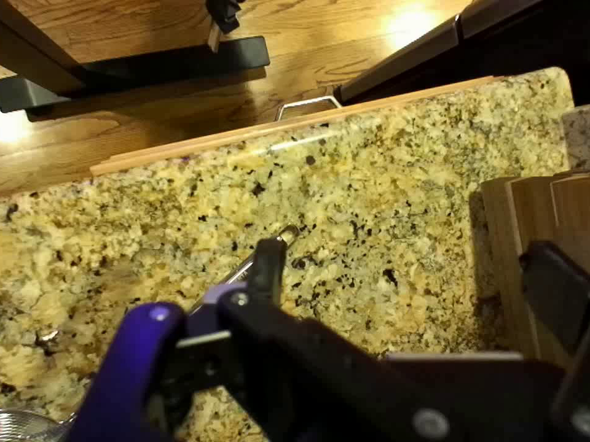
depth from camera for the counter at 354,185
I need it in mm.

approximately 440 mm

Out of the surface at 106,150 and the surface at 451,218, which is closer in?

the surface at 451,218

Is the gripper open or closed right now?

It's hard to tell, because the jaws are only partly in view and blurry.

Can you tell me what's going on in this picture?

A dark gripper with a purple part reaches over a speckled yellow-brown stone countertop with a metal utensil on it, and a wooden floor is visible beyond the edge.

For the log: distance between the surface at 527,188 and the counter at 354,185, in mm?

approximately 155 mm

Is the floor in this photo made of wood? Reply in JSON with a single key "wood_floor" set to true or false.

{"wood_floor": true}

